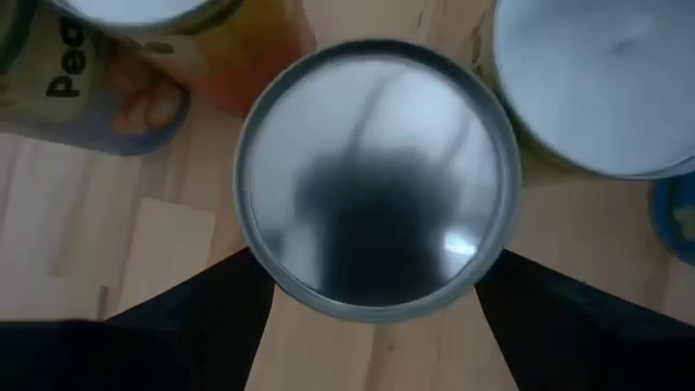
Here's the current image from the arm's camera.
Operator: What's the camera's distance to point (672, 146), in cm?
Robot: approximately 8.5 centimetres
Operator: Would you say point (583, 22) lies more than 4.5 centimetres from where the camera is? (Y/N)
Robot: Y
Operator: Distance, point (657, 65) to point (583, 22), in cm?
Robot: approximately 2.0 centimetres
